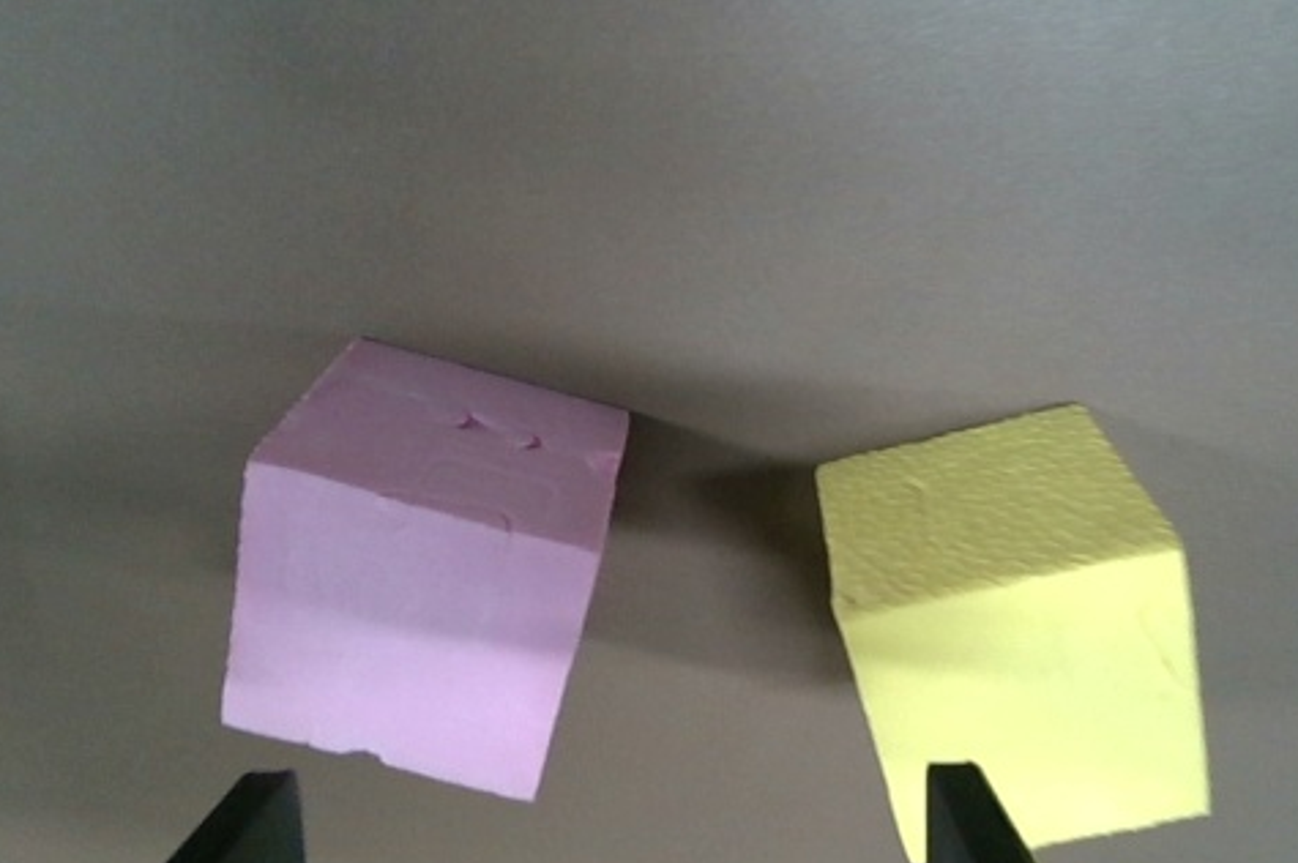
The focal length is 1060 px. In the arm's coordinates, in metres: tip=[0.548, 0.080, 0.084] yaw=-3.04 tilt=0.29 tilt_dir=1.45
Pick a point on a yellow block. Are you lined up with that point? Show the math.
Yellow block: at (1006, 637)
Where the gripper would land: (659, 509)
Error right in the image ≈ 0.066 m
Error up in the image ≈ 0.006 m, after correcting for the viewing angle (in raw pixels, the point is below the landing spot)
Image right, in the arm's axes = (cos(yaw), sin(yaw)) = (cos(-3.04), sin(-3.04)) = (-0.995, -0.101)
Image up, in the arm's axes = (-sin(yaw), cos(yaw)) = (0.101, -0.995)
Move = error right × image right + error up × image up = 0.066 × (-0.995, -0.101) + 0.006 × (0.101, -0.995) = (-0.065, -0.013) m
New position = tip + move = (0.548, 0.080) + (-0.065, -0.013) = (0.483, 0.067) m
Length of the move = √((-0.065)² + (-0.013)²) = 0.066 m
Lined up (within 0.02 m)? 0.066 ≥ 0.02, so no
